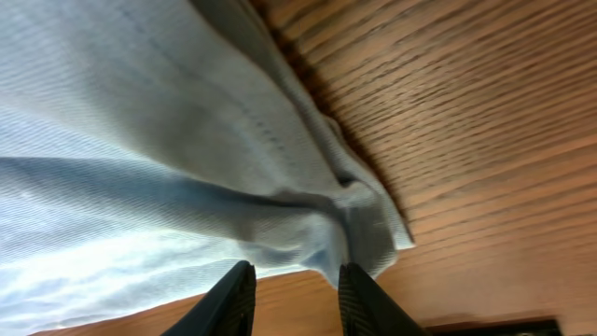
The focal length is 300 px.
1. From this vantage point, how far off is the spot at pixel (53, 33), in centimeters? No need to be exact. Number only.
7
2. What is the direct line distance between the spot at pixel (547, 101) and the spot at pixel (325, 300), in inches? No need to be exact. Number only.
7
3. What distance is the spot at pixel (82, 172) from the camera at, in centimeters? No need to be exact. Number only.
10
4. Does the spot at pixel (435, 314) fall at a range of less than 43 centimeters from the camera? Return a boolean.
True
